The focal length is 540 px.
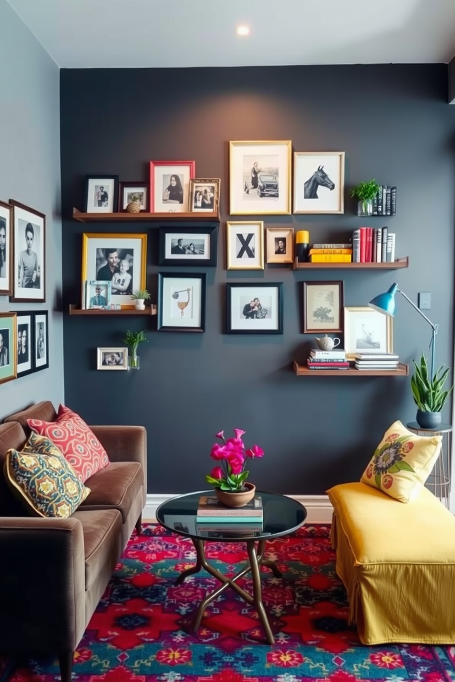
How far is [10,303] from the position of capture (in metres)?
2.85

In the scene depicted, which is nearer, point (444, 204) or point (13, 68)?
point (13, 68)

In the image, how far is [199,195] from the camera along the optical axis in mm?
3512

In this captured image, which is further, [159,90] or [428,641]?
[159,90]

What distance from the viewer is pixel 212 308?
11.9 feet

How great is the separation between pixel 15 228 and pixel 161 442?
5.49 feet

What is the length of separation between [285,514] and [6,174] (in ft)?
7.25

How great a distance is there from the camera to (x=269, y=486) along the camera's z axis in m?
3.68

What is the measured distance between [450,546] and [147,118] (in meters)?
3.06

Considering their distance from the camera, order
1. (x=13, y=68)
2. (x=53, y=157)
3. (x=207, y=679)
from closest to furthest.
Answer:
1. (x=207, y=679)
2. (x=13, y=68)
3. (x=53, y=157)

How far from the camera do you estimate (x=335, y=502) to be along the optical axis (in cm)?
294

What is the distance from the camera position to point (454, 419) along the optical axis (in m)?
3.59

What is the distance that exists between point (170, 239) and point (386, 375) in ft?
5.48

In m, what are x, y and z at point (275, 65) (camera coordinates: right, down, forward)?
(0.32, -1.80, 3.53)

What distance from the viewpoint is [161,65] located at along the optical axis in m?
3.52

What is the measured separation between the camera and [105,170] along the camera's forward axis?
3.59 meters

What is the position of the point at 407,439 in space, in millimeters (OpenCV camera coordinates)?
(981, 537, 2943)

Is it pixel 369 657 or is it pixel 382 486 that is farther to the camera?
pixel 382 486

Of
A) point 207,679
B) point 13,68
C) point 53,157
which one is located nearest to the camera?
point 207,679

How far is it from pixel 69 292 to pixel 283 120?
1.83 m

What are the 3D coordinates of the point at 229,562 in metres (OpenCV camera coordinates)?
(0.01, 1.24, 3.02)

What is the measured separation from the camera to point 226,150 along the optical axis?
11.7 feet

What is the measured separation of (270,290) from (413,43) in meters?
1.71
